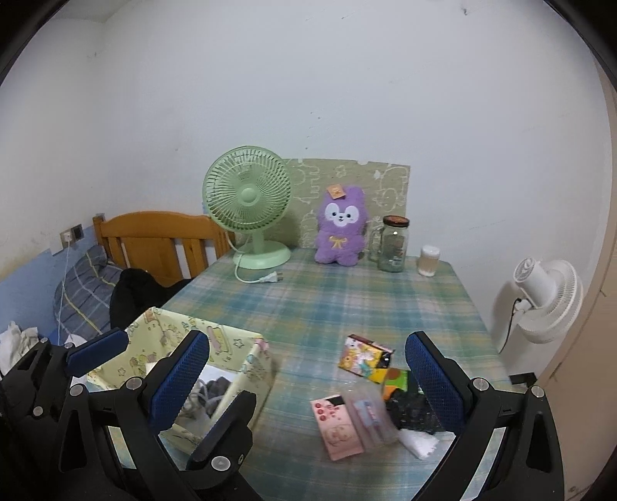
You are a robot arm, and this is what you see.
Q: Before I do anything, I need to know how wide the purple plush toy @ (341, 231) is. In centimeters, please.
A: 13.0
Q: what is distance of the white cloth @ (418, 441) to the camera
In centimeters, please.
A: 19.6
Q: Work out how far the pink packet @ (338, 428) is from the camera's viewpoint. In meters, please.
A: 0.237
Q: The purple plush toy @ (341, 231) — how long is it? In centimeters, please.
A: 20.0
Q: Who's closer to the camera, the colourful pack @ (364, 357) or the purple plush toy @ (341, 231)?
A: colourful pack
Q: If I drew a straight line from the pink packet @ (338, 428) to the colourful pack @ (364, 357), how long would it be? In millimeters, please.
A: 111
